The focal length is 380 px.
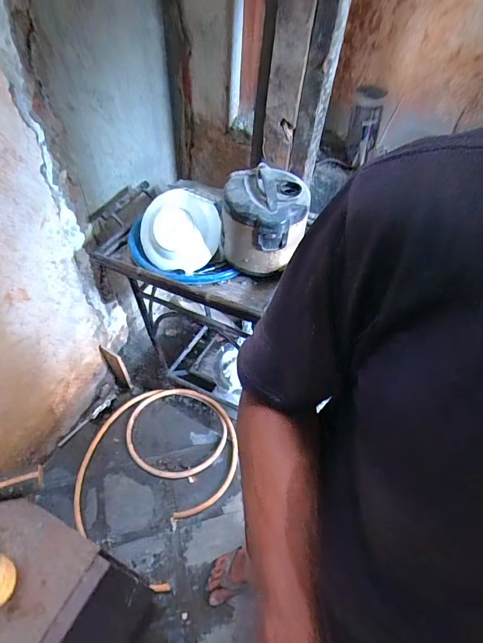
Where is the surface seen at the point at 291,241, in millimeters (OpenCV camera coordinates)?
(119, -188, 904)

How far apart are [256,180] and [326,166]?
0.408 metres

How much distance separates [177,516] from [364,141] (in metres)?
1.319

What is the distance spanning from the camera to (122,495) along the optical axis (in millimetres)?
1289

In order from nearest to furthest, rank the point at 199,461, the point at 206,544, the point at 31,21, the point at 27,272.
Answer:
the point at 31,21
the point at 27,272
the point at 206,544
the point at 199,461

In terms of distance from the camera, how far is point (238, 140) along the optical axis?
129.9 centimetres

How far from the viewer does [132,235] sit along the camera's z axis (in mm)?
1078

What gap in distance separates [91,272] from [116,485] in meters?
0.724

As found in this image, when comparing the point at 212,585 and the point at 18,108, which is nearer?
the point at 18,108

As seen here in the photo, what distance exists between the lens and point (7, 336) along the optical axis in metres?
1.030

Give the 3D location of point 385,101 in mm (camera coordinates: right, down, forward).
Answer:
(417, -635, 1111)

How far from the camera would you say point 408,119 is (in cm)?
117.9

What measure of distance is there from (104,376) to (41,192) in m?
0.802

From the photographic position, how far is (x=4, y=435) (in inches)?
45.60

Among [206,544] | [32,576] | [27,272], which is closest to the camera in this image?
[32,576]

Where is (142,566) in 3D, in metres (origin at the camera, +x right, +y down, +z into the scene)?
(-0.300, 0.746, 1.169)

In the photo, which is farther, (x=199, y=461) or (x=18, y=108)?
(x=199, y=461)

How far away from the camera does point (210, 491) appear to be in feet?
4.322

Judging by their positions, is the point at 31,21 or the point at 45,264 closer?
the point at 31,21

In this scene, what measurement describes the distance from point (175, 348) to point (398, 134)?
1315 mm

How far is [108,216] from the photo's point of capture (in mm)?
1116

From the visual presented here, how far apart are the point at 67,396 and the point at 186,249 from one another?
0.743 m

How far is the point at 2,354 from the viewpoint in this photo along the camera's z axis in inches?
40.98
